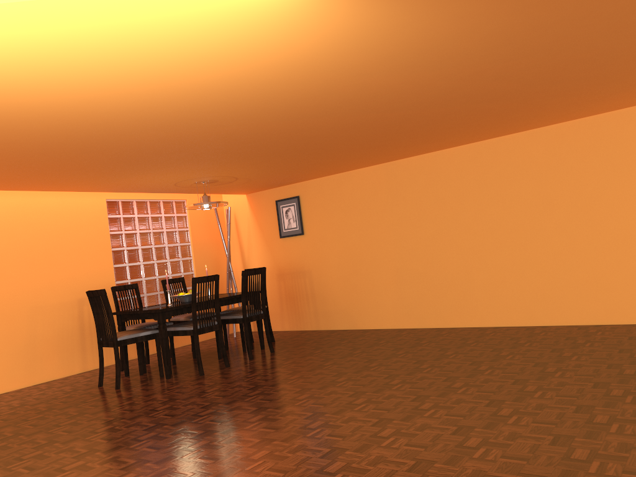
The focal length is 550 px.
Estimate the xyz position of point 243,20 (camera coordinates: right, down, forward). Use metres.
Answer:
(-0.26, -0.77, 1.93)

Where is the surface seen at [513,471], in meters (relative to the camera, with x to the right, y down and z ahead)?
(0.71, 0.84, 2.00)

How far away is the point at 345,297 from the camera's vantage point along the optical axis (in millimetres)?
6066

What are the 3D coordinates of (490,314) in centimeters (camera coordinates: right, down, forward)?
(160, 70, 510)

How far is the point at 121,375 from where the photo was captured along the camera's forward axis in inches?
195

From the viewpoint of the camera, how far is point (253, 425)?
2953mm

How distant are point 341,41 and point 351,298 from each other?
13.3 ft

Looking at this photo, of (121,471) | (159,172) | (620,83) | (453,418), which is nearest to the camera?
(121,471)

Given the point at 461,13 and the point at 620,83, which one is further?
the point at 620,83

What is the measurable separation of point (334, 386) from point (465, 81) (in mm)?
2034

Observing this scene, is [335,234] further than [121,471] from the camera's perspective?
Yes

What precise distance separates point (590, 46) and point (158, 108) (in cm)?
219

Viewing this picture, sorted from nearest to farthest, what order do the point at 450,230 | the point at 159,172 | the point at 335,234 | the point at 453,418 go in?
1. the point at 453,418
2. the point at 159,172
3. the point at 450,230
4. the point at 335,234

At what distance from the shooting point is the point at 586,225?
458 cm

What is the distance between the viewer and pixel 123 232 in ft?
19.5

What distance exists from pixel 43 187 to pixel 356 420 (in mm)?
3440

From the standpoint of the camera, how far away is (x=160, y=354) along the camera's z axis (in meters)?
4.64

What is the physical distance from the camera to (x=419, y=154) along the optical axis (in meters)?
5.39

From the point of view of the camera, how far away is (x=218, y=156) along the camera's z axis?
169 inches

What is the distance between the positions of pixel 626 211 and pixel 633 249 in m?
0.31

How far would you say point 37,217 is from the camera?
5212 millimetres

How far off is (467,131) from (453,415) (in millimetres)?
2594

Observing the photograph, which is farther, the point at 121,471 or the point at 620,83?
the point at 620,83
